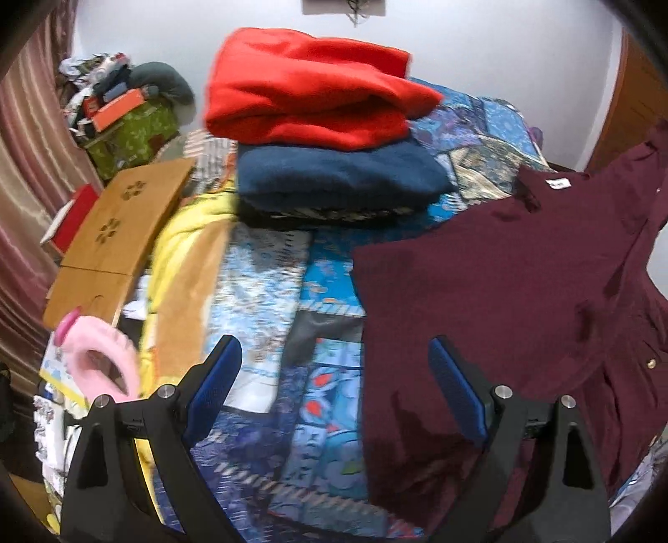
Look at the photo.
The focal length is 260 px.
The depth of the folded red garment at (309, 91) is 0.19 m.
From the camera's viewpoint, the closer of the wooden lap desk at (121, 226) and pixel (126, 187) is the wooden lap desk at (121, 226).
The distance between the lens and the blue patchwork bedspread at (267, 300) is 0.28 m.
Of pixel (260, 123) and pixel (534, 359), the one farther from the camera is pixel (260, 123).
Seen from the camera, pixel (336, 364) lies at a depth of 0.25 m.
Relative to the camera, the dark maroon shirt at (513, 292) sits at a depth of 0.20 m.
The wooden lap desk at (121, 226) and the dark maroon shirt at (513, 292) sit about 0.69 m from each other.
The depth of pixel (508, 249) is 0.24 m.
